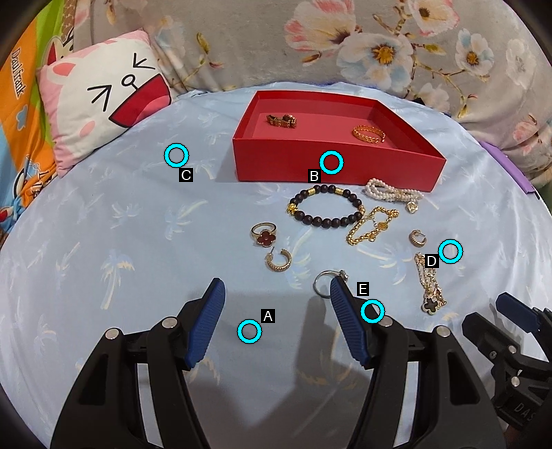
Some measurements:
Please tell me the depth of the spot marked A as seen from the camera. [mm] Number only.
118
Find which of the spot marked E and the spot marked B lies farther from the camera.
spot marked B
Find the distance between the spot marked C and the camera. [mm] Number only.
268
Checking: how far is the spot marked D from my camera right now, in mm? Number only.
154
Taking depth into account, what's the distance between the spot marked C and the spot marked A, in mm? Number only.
255
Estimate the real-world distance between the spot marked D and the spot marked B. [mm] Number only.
151
